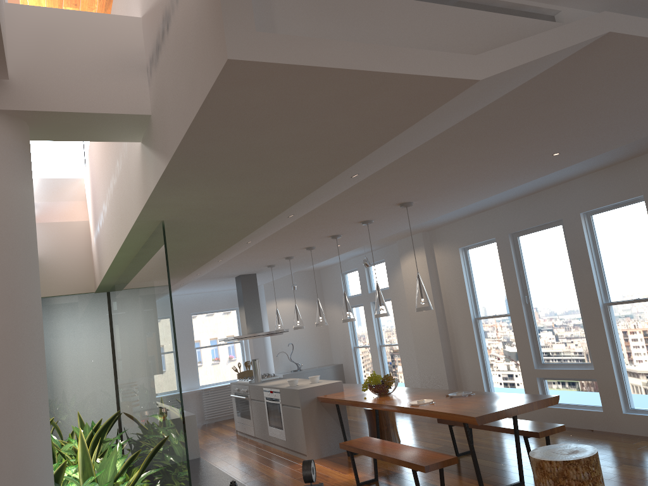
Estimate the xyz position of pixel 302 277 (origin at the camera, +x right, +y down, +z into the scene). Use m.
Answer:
(-0.44, 0.72, 11.77)

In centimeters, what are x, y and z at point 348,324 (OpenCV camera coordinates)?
(49, 159, 1101)

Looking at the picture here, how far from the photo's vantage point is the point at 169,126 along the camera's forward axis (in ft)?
7.25

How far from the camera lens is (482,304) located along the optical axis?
7724 millimetres

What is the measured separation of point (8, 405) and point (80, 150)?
6.45 metres

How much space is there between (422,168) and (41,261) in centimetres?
440

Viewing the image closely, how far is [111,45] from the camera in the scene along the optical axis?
2511 mm

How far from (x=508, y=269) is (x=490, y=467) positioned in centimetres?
264

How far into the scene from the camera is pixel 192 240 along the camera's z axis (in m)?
4.03

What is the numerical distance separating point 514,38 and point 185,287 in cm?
829

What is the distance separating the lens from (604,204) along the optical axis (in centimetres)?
582

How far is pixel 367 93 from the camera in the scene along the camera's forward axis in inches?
73.2

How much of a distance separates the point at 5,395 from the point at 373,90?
5.74ft

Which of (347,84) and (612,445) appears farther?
(612,445)

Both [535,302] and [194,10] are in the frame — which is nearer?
[194,10]

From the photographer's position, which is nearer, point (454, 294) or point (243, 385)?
point (454, 294)

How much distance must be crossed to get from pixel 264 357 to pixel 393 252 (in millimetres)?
3883

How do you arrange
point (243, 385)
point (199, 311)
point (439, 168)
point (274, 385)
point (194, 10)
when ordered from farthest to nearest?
point (199, 311)
point (243, 385)
point (274, 385)
point (439, 168)
point (194, 10)

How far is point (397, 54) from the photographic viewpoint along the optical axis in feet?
5.75

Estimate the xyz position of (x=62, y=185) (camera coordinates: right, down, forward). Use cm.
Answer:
(-304, -67, 653)

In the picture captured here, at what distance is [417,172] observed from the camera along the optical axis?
4.07m

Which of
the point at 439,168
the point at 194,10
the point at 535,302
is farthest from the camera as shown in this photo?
the point at 535,302

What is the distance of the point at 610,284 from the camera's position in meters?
5.94
